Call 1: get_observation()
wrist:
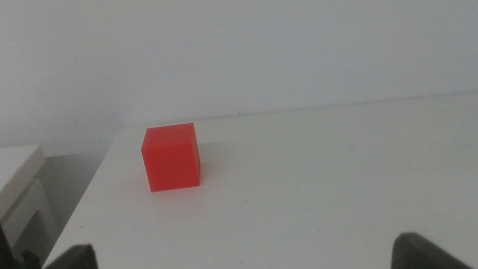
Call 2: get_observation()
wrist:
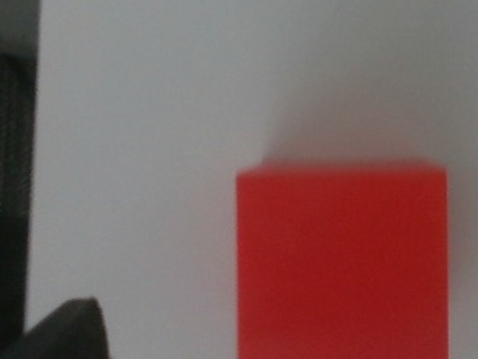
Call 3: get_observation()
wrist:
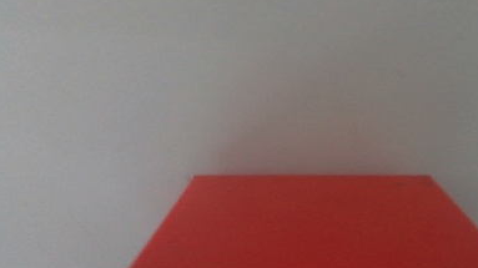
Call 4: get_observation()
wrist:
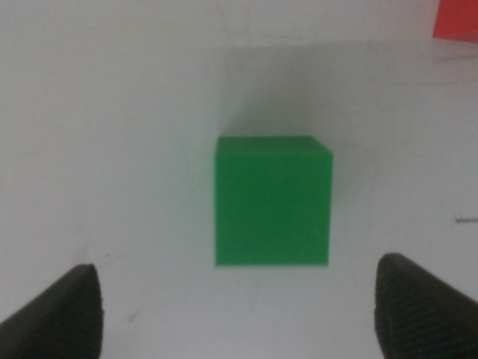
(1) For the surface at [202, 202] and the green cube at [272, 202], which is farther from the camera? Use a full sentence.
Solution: Between the green cube at [272, 202] and the surface at [202, 202], the one that lies farther from the camera is the surface at [202, 202].
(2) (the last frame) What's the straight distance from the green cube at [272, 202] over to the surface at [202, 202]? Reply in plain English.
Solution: Straight-line distance, the green cube at [272, 202] to the surface at [202, 202]: 0.062 m.
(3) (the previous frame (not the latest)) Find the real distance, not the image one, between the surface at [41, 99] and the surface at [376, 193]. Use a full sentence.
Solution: The surface at [376, 193] lies at a distance from the surface at [41, 99] of about 0.084 m.
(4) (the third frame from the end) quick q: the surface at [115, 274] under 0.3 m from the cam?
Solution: yes
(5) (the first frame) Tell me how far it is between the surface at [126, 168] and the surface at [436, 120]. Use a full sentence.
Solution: The real-world distance between the surface at [126, 168] and the surface at [436, 120] is approximately 0.375 m.
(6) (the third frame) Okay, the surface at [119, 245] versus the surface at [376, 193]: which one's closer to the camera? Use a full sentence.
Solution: Looking at the surface at [119, 245] and the surface at [376, 193], what sits nearer the lens is the surface at [376, 193].
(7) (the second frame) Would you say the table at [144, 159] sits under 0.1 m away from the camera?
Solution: no
